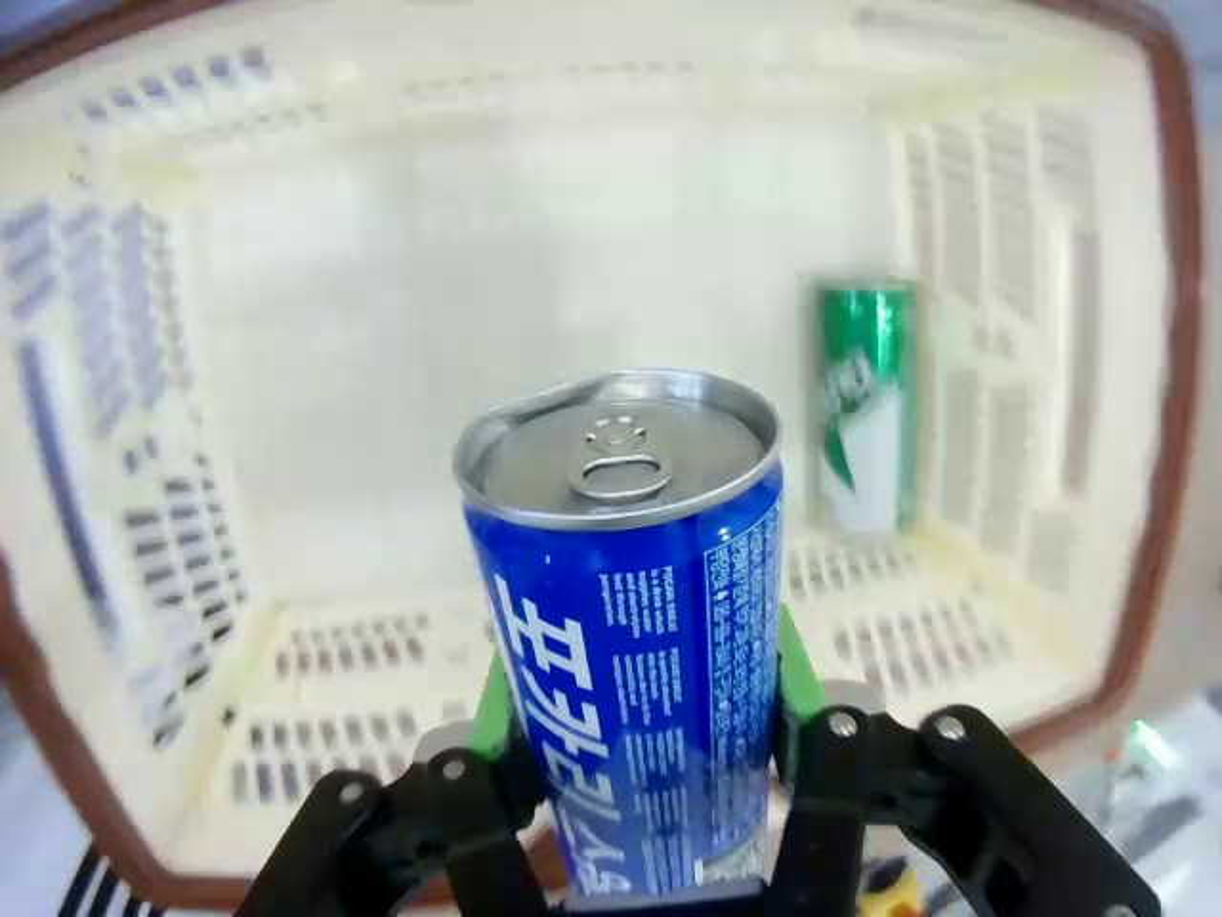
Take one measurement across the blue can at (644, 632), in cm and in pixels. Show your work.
Actual span ~ 4.3 cm
Opposite edges: (507, 666), (778, 600)
Apparent span = sqrt((778 - 507)**2 + (666 - 600)**2) = 279 px
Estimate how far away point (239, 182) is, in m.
0.285
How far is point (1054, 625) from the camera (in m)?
0.249
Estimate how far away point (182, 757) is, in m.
0.214
